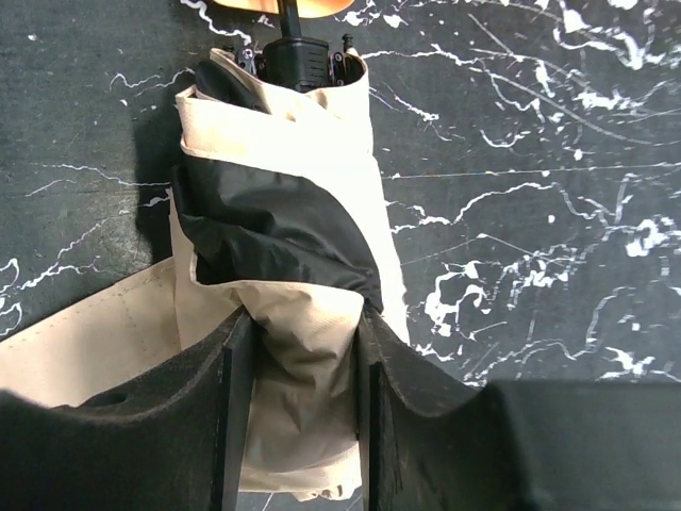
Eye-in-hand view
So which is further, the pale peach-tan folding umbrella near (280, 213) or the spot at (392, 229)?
The spot at (392, 229).

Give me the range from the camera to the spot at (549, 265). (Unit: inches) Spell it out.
Eleven inches.

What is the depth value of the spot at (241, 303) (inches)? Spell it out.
Five inches.

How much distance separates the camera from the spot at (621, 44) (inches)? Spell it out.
Twelve inches.

